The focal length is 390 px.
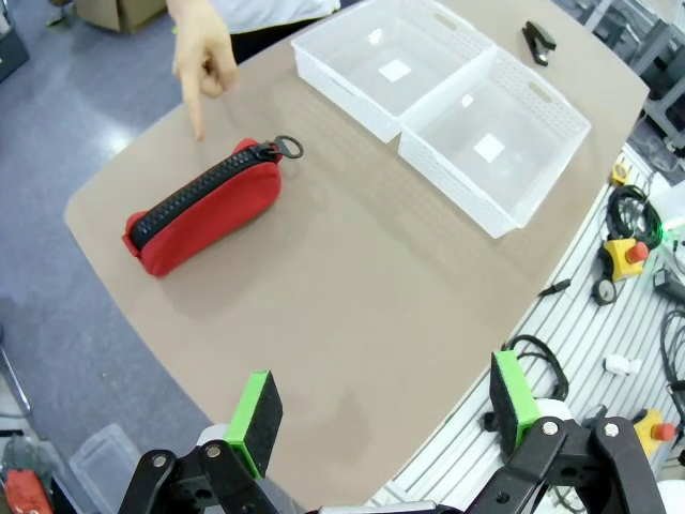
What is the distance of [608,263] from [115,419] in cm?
161.0

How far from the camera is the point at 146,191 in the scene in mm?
505

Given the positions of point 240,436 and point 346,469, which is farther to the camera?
point 346,469

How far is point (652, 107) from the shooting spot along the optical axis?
5.858 ft

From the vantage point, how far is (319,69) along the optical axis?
1.686 ft

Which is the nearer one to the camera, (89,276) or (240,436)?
(240,436)

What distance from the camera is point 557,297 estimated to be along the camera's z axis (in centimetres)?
66.3

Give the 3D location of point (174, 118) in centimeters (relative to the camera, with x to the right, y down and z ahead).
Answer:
(-26.7, -22.9, 54.5)

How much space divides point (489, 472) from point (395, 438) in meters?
0.256

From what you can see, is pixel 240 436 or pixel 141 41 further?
pixel 141 41

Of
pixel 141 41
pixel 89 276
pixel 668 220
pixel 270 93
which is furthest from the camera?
pixel 141 41

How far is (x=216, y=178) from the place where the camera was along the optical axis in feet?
1.333

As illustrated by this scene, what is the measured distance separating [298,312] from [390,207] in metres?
0.192

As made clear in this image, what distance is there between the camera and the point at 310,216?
1.693ft

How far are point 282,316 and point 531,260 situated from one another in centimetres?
36.5

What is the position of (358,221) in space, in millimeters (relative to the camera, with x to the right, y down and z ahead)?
(19, -56, 521)

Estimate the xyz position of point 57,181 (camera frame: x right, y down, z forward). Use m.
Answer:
(-1.359, -0.386, 1.456)

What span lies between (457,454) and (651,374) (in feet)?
1.617

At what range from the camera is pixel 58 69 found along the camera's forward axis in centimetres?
167.1

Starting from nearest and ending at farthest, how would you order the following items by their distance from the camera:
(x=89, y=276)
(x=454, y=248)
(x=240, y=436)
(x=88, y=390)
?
(x=240, y=436) → (x=454, y=248) → (x=88, y=390) → (x=89, y=276)

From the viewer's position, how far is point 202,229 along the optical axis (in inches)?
17.84

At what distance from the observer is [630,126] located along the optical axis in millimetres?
660

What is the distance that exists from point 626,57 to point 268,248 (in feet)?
10.822
